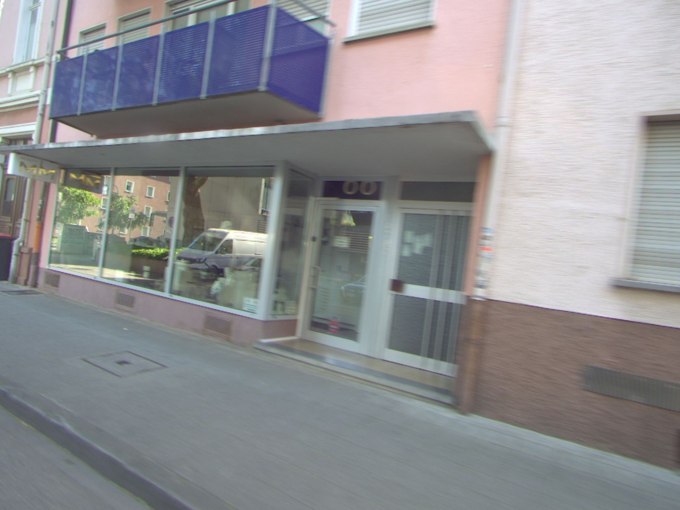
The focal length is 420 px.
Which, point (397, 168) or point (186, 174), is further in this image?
point (186, 174)

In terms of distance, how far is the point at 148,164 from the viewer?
24.2 ft

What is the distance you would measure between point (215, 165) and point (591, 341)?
17.8ft

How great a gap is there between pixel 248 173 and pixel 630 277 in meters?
5.44

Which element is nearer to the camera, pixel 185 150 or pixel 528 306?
pixel 528 306

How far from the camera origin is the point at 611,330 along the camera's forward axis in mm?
3706

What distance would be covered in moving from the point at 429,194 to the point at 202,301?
374 centimetres

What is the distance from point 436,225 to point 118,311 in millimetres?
5807

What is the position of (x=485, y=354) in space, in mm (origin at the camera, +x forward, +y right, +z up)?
(4217, 1470, -966)

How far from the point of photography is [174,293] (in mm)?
6958

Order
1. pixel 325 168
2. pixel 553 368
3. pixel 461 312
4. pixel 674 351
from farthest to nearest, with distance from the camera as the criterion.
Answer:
pixel 325 168, pixel 461 312, pixel 553 368, pixel 674 351

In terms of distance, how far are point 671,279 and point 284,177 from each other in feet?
14.6

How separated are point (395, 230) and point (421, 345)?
1.53m

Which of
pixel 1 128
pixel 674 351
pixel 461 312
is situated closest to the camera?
pixel 674 351

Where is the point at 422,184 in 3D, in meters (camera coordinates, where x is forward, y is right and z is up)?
(5.67, 1.11, 0.91)

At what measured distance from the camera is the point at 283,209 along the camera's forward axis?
5882 mm

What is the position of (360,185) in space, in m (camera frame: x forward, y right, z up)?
(6.13, 0.29, 0.97)

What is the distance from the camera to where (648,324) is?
3576 millimetres

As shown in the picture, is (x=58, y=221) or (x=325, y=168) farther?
(x=58, y=221)

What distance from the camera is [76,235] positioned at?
28.5 meters

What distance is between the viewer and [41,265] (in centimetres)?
915

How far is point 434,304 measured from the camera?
5.40 metres

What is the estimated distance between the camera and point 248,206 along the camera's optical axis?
11066mm
